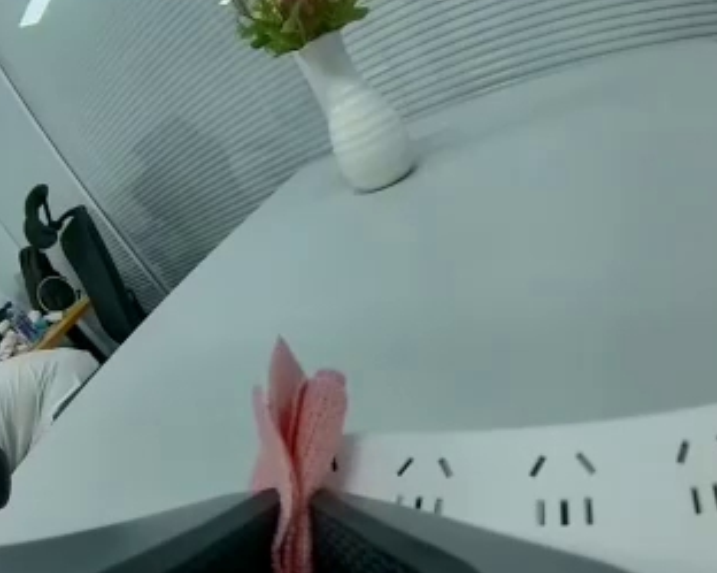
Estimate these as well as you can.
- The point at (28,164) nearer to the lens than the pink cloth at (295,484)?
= No
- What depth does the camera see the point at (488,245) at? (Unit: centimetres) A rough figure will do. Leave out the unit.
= 25
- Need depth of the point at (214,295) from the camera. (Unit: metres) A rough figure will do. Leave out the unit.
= 0.42
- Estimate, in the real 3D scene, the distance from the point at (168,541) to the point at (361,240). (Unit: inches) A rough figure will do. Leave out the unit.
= 13
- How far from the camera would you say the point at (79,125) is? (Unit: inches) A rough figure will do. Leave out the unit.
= 41
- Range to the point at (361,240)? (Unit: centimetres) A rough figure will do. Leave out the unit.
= 36
